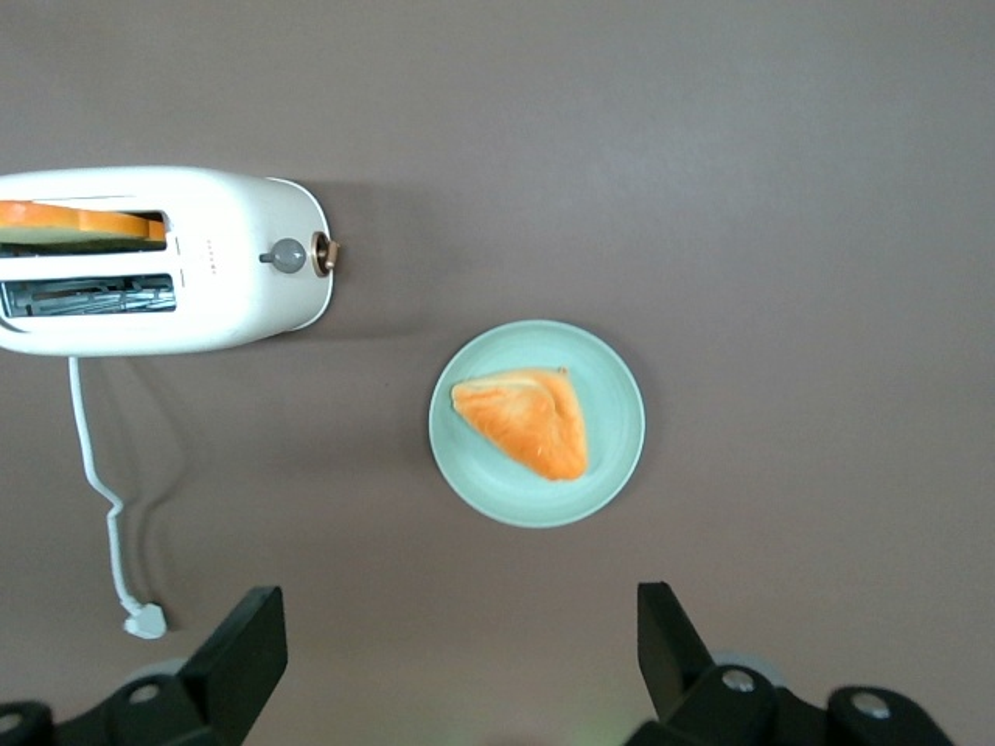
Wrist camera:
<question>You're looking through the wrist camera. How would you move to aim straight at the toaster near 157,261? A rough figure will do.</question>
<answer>left: 230 millimetres and up: 97 millimetres</answer>
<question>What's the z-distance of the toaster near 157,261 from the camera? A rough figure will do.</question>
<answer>408 millimetres</answer>
